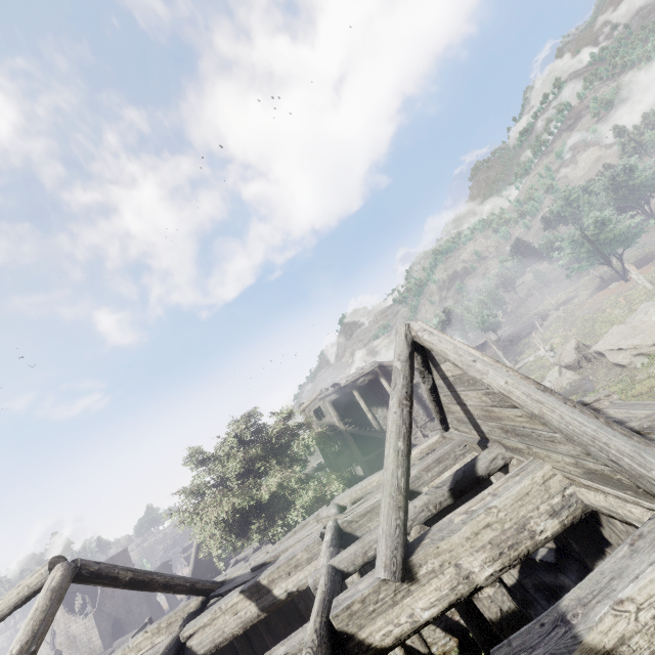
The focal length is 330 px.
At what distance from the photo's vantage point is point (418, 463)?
10.3 metres

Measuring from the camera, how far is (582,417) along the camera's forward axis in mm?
3715

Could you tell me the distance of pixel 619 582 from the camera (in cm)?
272

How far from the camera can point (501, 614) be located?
4621mm

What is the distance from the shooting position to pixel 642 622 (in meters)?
2.56

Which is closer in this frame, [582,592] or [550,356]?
[582,592]

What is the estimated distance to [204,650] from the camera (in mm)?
8250

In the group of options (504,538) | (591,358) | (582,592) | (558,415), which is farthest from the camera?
(591,358)

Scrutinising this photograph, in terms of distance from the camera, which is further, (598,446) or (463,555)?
(463,555)

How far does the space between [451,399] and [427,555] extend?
4023 mm

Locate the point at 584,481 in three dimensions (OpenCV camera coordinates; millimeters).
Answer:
(3423, 2048, 4355)

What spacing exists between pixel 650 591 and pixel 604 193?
8308 cm

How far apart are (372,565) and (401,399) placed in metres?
7.67

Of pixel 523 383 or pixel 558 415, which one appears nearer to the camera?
pixel 558 415

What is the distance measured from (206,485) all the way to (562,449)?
18.7 m

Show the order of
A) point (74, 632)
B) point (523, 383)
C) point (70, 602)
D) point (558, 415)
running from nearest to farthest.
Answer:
point (558, 415) → point (523, 383) → point (74, 632) → point (70, 602)

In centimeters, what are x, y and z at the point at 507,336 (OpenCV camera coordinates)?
(3279, 159, 5978)

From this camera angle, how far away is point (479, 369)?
5.20m

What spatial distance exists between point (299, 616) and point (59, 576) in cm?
736

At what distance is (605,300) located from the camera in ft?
125

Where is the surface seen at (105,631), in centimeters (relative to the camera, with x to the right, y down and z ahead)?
(-2400, 3297, 3547)

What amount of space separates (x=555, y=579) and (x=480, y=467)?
3158 mm

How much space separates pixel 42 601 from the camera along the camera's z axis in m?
6.28
